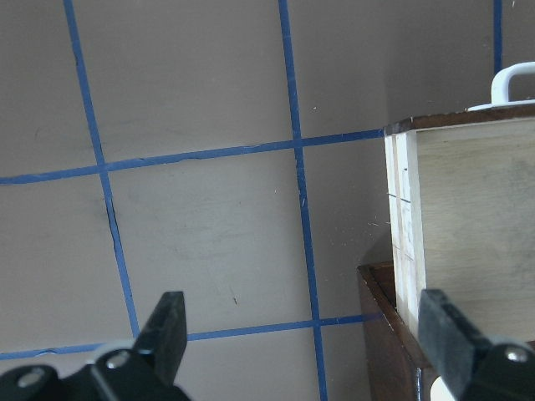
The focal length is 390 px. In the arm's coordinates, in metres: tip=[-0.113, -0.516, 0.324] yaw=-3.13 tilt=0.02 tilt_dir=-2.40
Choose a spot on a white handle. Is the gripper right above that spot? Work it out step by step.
White handle: at (500, 83)
Where the gripper would land: (285, 180)
Error right in the image ≈ 0.173 m
Error up in the image ≈ 0.098 m
Image right, in the arm's axes = (cos(yaw), sin(yaw)) = (cos(-3.13), sin(-3.13)) = (-1.000, -0.012)
Image up, in the arm's axes = (-sin(yaw), cos(yaw)) = (0.012, -1.000)
Move = error right × image right + error up × image up = 0.173 × (-1.000, -0.012) + 0.098 × (0.012, -1.000) = (-0.172, -0.100) m
Goal = tip + move = (-0.113, -0.516) + (-0.172, -0.100) = (-0.285, -0.616) m
Length of the move = √((-0.172)² + (-0.100)²) = 0.199 m
Lined up (within 0.02 m)? 0.199 ≥ 0.02, so no
